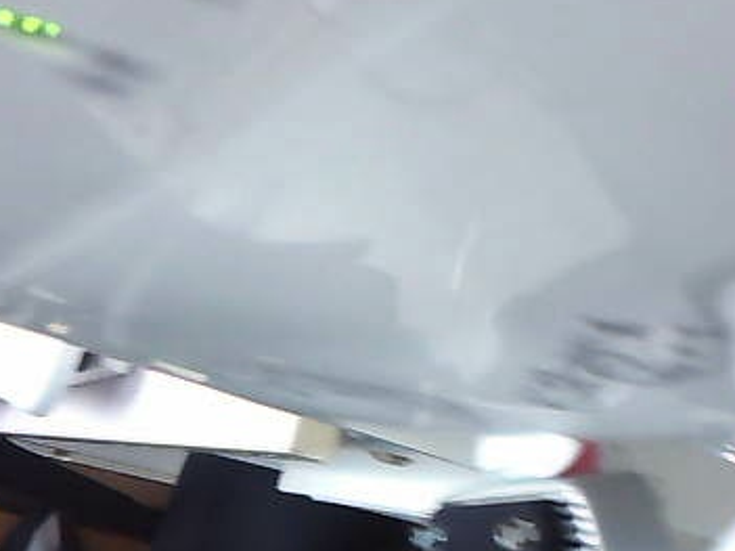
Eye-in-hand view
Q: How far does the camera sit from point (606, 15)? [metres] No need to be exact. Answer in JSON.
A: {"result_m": 0.07}
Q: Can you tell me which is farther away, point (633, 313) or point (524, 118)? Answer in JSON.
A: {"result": "point (633, 313)"}
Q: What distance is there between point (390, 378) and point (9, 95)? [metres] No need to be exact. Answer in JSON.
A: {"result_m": 0.10}
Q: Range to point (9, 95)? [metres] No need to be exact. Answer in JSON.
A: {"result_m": 0.11}
